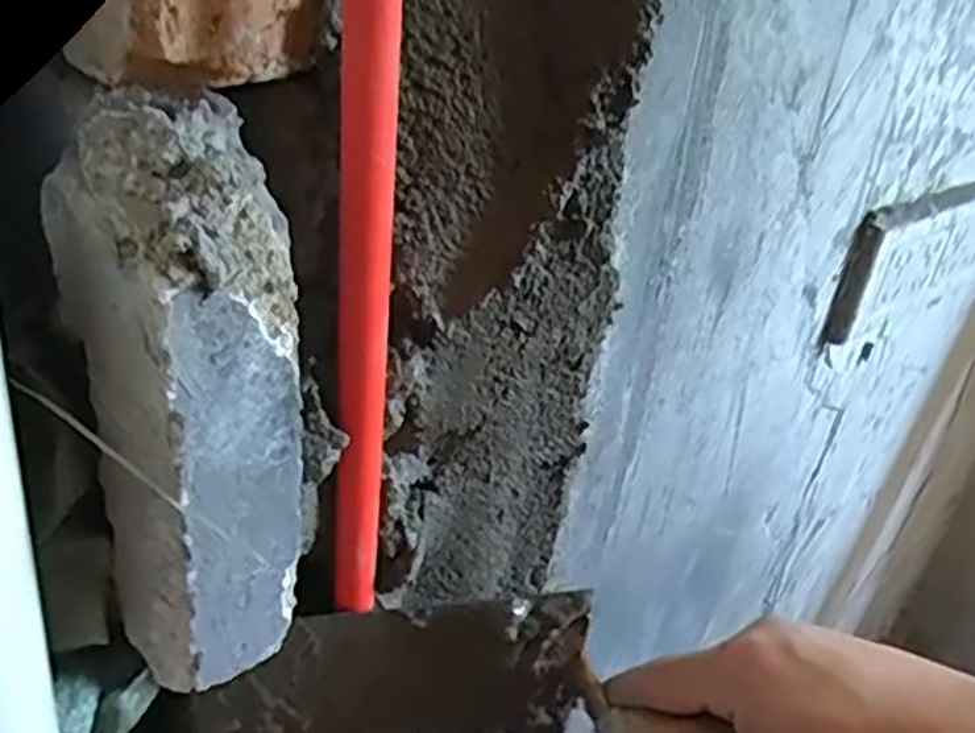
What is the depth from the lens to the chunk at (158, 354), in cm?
27.8
